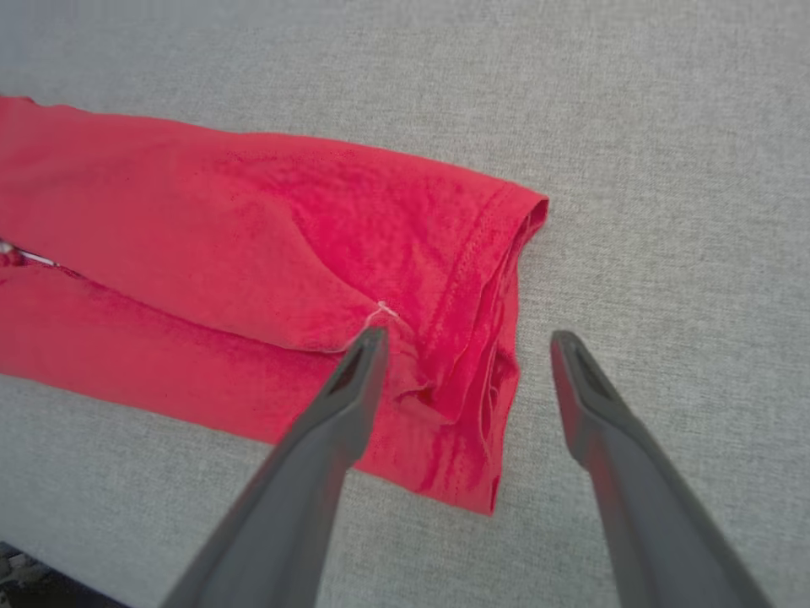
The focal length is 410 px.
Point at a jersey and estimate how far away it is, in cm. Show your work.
Location: (208, 211)
Edges: (176, 418), (249, 133)
Apparent size = √((249 - 176)² + (418 - 133)²) = 294 px
True size ≈ 13.4 cm
Distance = focal length × true size / apparent size = 410 × 13.4 / 294 = 18.7 cm
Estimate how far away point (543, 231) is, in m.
0.176
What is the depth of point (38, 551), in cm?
19.2
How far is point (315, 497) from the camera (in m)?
0.067
